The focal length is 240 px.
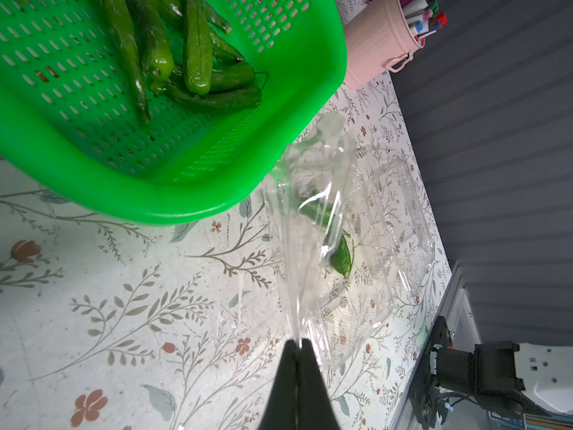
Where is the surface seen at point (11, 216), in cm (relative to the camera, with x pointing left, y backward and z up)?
(15.6, -14.3, -0.1)

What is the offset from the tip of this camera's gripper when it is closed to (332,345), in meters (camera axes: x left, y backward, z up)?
(-0.052, -0.194, -0.097)

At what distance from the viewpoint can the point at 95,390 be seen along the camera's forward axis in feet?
0.499

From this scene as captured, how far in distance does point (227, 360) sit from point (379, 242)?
0.959 feet

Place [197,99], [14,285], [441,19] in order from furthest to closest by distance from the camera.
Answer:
[441,19]
[197,99]
[14,285]

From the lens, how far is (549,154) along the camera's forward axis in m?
0.462

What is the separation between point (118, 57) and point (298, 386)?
236 mm

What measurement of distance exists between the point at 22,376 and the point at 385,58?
1.573 ft

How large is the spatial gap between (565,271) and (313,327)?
2.029 feet

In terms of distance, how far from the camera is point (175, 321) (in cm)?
18.6

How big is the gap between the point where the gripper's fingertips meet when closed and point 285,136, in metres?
0.118

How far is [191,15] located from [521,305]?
0.840 metres

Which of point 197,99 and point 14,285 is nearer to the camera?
point 14,285

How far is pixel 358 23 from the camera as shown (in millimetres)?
359

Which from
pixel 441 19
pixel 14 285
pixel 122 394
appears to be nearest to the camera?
pixel 14 285

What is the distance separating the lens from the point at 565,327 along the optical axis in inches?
20.70

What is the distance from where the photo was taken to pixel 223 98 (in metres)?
0.219

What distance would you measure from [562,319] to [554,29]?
56.8 centimetres

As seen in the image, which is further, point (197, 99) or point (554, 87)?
point (554, 87)

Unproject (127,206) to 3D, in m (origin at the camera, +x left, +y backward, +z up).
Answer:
(0.062, -0.097, 0.003)

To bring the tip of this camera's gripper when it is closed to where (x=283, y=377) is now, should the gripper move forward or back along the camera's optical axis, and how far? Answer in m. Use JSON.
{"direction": "back", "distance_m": 0.022}

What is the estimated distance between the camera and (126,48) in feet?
0.557

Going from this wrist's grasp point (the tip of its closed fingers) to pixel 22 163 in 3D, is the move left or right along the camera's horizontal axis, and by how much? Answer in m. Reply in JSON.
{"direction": "left", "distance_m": 0.091}

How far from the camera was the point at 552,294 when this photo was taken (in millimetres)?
524

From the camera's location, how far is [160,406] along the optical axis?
171 mm

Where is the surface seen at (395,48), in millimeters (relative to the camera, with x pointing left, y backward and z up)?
(-160, -344, 227)
